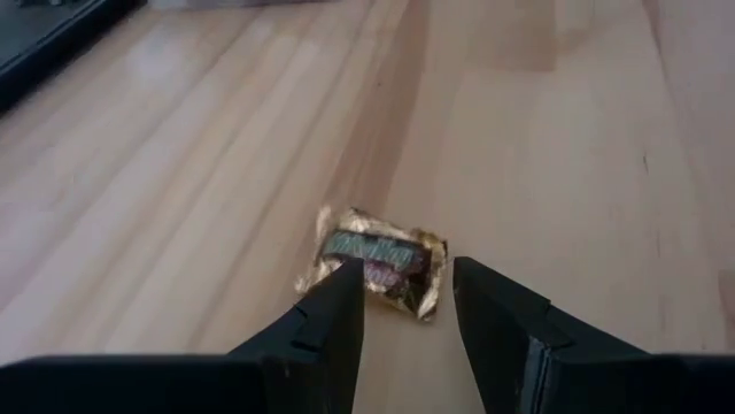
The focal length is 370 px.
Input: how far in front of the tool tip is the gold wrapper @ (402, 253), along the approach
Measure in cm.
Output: 1.6
